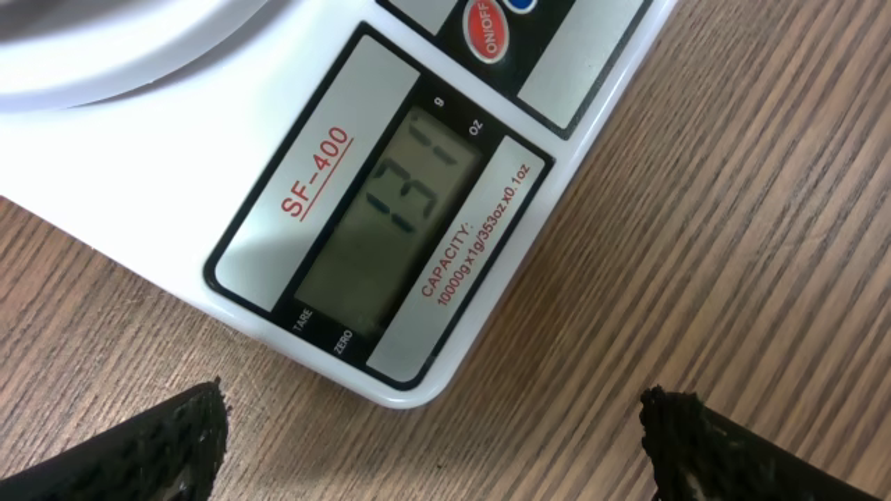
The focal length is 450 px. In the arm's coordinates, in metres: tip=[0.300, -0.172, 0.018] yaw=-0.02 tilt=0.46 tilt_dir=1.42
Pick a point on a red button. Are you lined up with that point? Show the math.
Red button: pixel (487, 35)
Going straight down, the gripper lands at: (439, 391)
Offset right in the image ≈ 0.009 m
Offset up in the image ≈ 0.084 m
Image right, in the arm's axes = (cos(yaw), sin(yaw)) = (cos(-0.02), sin(-0.02)) = (1.000, -0.020)
Image up, in the arm's axes = (-sin(yaw), cos(yaw)) = (0.020, 1.000)
Move = offset right · image right + offset up · image up = 0.009 · (1.000, -0.020) + 0.084 · (0.020, 1.000) = (0.011, 0.084) m
New position = tip + move = (0.300, -0.172) + (0.011, 0.084) = (0.311, -0.088) m
Length of the move = √(0.011² + 0.084²) = 0.085 m
Lined up (within 0.02 m)? 0.085 ≥ 0.02, so no
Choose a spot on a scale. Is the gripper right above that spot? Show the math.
Scale: pixel (323, 181)
Going straight down, the gripper lands at: (439, 391)
Offset right in the image ≈ -0.027 m
Offset up in the image ≈ 0.048 m
Image right, in the arm's axes = (cos(yaw), sin(yaw)) = (cos(-0.02), sin(-0.02)) = (1.000, -0.020)
Image up, in the arm's axes = (-sin(yaw), cos(yaw)) = (0.020, 1.000)
Move = offset right · image right + offset up · image up = -0.027 · (1.000, -0.020) + 0.048 · (0.020, 1.000) = (-0.026, 0.049) m
New position = tip + move = (0.300, -0.172) + (-0.026, 0.049) = (0.274, -0.123) m
Length of the move = √((-0.026)² + 0.049²) = 0.055 m
Lined up (within 0.02 m)? 0.055 ≥ 0.02, so no
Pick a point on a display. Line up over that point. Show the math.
Display: pixel (394, 220)
Going straight down, the gripper lands at: (439, 391)
Offset right in the image ≈ -0.011 m
Offset up in the image ≈ 0.041 m
Image right, in the arm's axes = (cos(yaw), sin(yaw)) = (cos(-0.02), sin(-0.02)) = (1.000, -0.020)
Image up, in the arm's axes = (-sin(yaw), cos(yaw)) = (0.020, 1.000)
Move = offset right · image right + offset up · image up = -0.011 · (1.000, -0.020) + 0.041 · (0.020, 1.000) = (-0.010, 0.041) m
New position = tip + move = (0.300, -0.172) + (-0.010, 0.041) = (0.290, -0.131) m
Length of the move = √((-0.010)² + 0.041²) = 0.042 m
Lined up before moving (within 0.02 m)? 0.042 ≥ 0.02, so no
